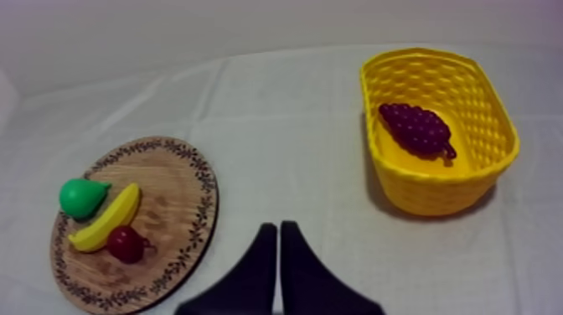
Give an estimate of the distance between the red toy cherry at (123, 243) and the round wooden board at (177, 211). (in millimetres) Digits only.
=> 90
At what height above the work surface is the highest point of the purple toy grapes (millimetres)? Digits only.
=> 50
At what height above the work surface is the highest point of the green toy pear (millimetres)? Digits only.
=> 56
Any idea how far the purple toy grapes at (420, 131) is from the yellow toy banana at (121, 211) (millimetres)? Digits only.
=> 425
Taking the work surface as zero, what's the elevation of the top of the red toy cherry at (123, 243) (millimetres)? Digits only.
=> 48
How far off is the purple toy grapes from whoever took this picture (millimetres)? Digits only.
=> 406
